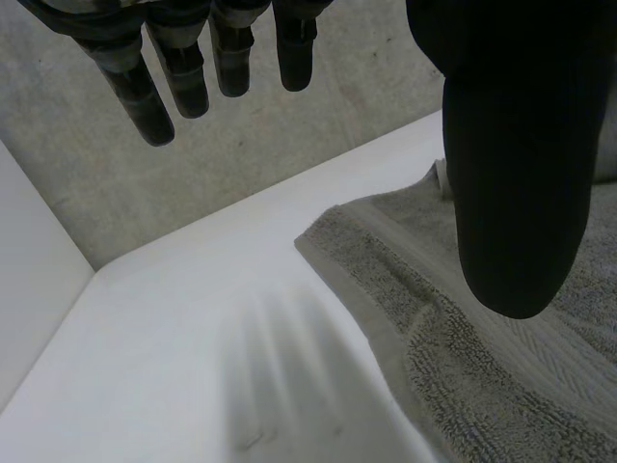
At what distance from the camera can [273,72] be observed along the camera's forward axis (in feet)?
2.280

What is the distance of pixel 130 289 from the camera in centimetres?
54.5

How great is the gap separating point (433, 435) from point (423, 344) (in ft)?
0.189

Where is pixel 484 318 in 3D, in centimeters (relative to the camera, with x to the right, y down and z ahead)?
(10.8, 5.2, 23.3)

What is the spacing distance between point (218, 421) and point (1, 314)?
14.52 inches

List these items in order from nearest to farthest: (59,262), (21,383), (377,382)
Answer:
(377,382), (21,383), (59,262)

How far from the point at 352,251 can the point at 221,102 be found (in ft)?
1.534

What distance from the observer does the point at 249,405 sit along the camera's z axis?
0.250m

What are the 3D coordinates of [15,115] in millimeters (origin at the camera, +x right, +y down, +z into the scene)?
(-484, -197, 618)

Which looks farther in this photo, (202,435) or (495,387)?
(202,435)

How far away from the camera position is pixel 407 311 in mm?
265

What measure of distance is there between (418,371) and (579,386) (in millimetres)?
77

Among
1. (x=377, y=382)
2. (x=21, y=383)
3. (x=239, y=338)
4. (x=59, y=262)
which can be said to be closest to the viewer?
(x=377, y=382)

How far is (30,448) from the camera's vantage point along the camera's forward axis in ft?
1.018

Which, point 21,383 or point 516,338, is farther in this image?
point 21,383

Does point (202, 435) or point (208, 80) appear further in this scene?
point (208, 80)

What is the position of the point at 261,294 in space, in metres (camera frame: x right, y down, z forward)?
(-0.047, 0.060, 0.376)

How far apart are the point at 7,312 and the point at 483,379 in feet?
1.744

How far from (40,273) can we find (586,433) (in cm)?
65.1

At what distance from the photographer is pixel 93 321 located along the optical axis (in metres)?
0.497

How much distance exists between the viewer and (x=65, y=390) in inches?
14.54

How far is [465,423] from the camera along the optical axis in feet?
0.599

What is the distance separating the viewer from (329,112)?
0.744 m
